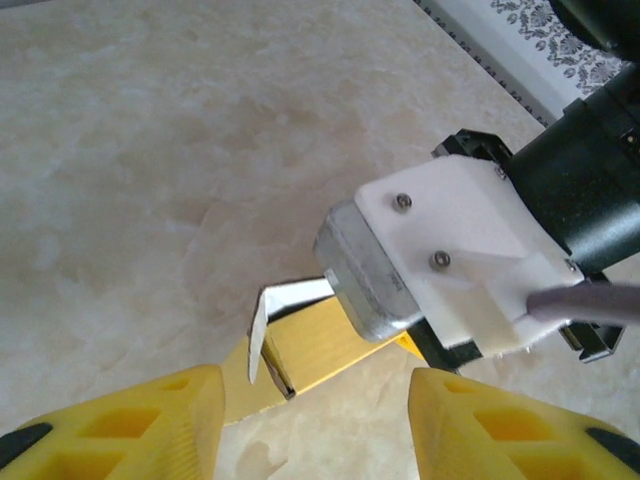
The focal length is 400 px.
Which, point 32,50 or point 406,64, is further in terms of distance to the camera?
point 406,64

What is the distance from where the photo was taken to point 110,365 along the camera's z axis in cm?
25.2

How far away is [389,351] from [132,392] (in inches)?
10.92

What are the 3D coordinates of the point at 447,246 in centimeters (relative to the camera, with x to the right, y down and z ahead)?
(3.6, 0.2, 11.3)

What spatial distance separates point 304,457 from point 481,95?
0.51 metres

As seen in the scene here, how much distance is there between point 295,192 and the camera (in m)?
0.36

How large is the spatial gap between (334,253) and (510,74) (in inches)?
25.70

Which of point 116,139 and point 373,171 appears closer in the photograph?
point 116,139

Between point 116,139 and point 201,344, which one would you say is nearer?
point 201,344

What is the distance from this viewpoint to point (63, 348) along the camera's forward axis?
246mm

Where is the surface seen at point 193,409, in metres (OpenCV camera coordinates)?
(-0.023, 0.031, 0.072)

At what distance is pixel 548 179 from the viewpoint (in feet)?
0.46

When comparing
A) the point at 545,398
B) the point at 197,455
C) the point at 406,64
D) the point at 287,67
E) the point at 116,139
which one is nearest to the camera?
the point at 197,455

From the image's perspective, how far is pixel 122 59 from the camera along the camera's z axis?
360 millimetres

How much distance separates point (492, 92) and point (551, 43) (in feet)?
0.40

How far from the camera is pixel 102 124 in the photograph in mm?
324

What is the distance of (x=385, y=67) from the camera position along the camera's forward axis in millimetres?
500

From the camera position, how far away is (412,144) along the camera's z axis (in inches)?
17.89

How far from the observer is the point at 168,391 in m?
0.08

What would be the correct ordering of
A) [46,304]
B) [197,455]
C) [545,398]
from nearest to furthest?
[197,455], [46,304], [545,398]

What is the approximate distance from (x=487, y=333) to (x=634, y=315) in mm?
36

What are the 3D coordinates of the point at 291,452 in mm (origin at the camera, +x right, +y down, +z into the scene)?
(-19, 146, 268)

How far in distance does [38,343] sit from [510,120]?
58.9 cm
